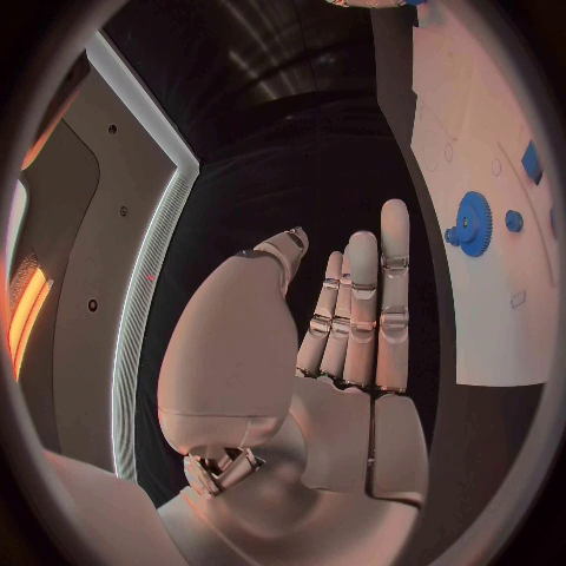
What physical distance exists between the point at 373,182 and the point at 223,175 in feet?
3.610

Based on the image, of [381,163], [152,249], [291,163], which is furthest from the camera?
[152,249]

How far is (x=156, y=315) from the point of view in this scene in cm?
107.3

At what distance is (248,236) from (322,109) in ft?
3.322

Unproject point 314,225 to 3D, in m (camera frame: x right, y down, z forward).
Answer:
(0.137, -0.220, 0.731)

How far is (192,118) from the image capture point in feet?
3.376

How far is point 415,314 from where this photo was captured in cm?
48.3

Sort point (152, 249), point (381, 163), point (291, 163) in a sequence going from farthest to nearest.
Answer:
point (152, 249) > point (291, 163) > point (381, 163)

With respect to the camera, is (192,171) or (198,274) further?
(192,171)

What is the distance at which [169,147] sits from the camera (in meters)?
1.118

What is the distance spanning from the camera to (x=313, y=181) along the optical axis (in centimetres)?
80.0

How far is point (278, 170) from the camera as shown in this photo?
0.916m

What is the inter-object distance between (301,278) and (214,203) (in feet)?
2.818

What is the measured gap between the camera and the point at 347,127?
0.817 meters

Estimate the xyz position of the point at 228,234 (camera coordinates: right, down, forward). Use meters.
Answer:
(-0.349, -0.246, 0.934)

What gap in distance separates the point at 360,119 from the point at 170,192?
66.77 inches

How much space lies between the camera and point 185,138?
118.0 centimetres

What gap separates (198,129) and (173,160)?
36.6 centimetres

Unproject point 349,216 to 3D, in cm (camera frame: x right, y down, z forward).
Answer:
(29.6, -24.9, 67.8)

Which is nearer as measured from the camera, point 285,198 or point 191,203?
point 285,198

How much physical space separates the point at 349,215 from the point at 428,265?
39.1cm

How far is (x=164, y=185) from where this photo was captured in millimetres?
1197

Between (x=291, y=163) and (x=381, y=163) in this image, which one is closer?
(x=381, y=163)
